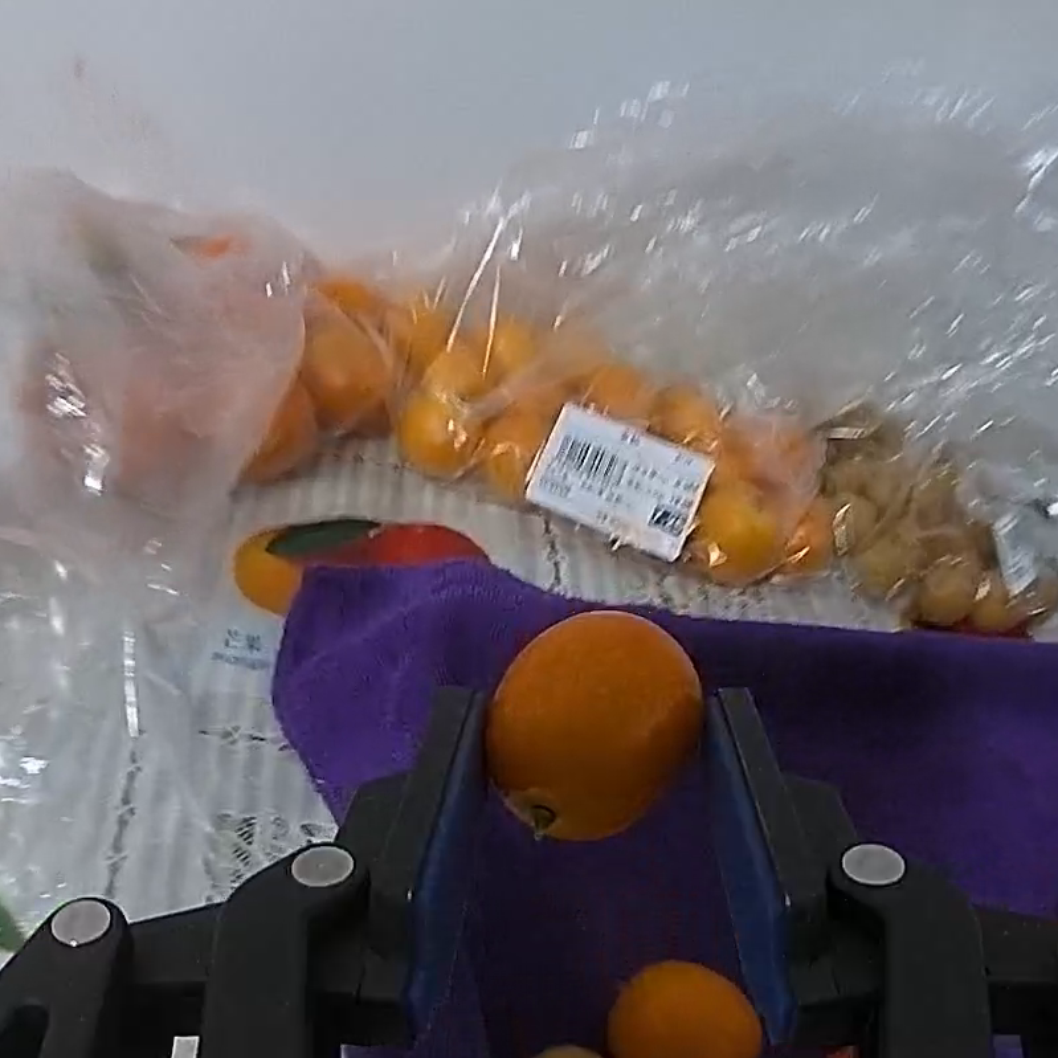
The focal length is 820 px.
Input: How broad is the orange, in mm?
Output: Approximately 34 mm
Input: Which is nearer to the camera, would you say: the bagged fruit or the orange?
Output: The orange
Input: Along the viewing direction, how far away is the purple towel, in mm?
Output: Approximately 257 mm
